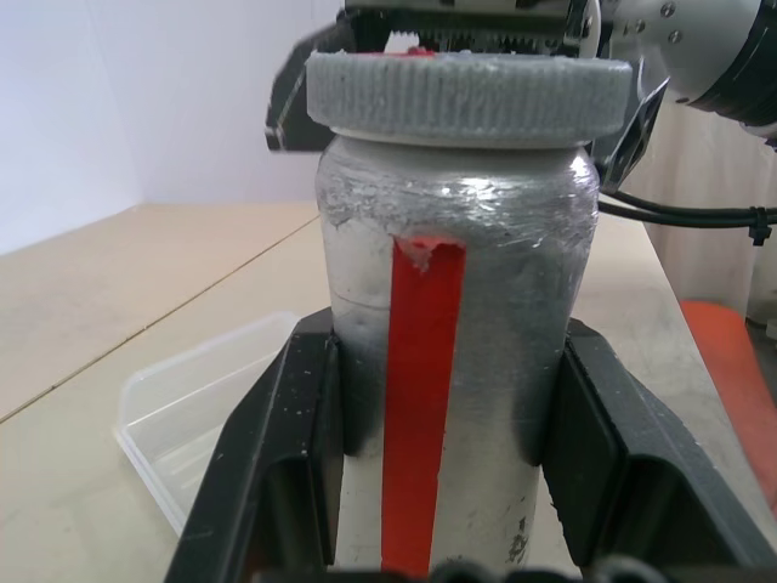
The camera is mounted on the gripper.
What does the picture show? A silver jar with a grey ribbed lid and a red stripe is held between black gripper fingers above a light tabletop, with a clear plastic container and another robotic arm behind it.
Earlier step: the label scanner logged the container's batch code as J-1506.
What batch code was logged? The logged batch code was J-1506.
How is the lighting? The scene is brightly lit, with shiny highlights on some surfaces.
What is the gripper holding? A silver jar with a red stripe
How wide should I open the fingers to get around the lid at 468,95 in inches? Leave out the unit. 0.4
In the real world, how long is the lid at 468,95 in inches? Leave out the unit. 1.7
